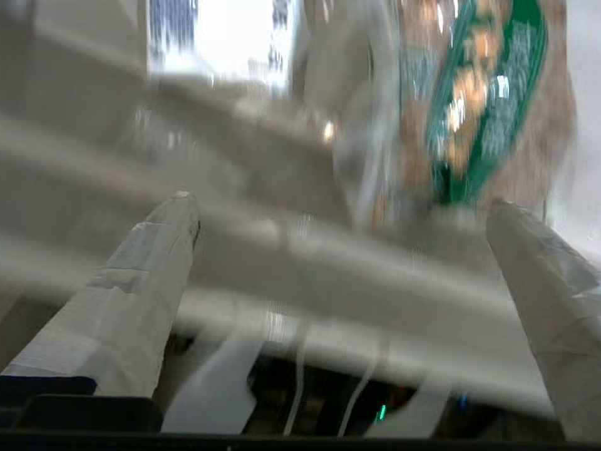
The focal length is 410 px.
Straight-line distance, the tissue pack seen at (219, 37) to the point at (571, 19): 29.3 cm.
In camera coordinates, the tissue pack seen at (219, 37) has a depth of 27.8 cm.
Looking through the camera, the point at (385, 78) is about 23.9 cm away.
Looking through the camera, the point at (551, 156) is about 35.6 cm away.
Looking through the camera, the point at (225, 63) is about 28.8 cm away.
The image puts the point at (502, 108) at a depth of 28.2 cm.
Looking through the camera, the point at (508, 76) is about 27.7 cm away.
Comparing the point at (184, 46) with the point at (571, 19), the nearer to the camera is the point at (184, 46).
